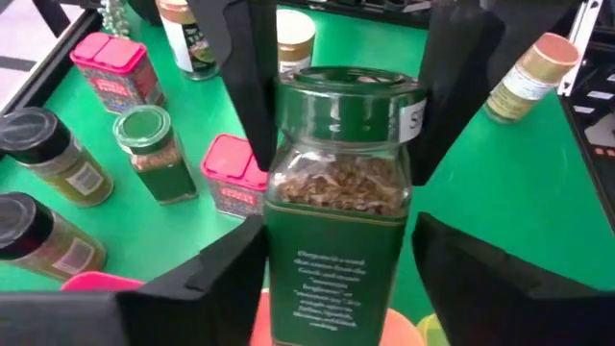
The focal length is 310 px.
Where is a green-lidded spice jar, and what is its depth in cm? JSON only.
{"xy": [338, 193], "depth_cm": 8.3}
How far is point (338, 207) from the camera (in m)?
0.08
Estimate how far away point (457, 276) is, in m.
0.08
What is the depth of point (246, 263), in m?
0.08
